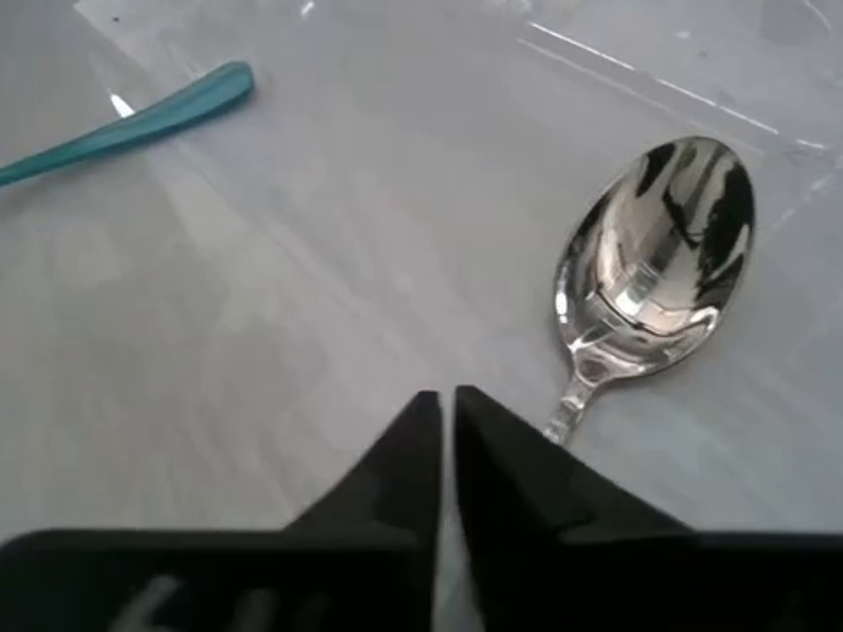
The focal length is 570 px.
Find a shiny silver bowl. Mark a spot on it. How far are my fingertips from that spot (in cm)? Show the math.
Where the fingertips would meet: pixel (448, 414), depth ≈ 10.9 cm
Shiny silver bowl: pixel (661, 222), depth ≈ 11.9 cm
Forward = object depth - fingertip depth = 11.9 - 10.9 = 1.0 cm
Right of the fingertips ≈ 4.6 cm
Down from the fingertips ≈ -3.9 cm
Distance = sqrt(forward^2 + right^2 + down^2) = sqrt(1.0^2 + 4.6^2 + (-3.9)^2) = 6.1 cm
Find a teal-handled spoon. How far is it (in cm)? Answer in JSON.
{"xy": [129, 134], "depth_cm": 15.2}
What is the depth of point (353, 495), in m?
0.066
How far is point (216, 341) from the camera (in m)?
0.117
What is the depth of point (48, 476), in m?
0.107
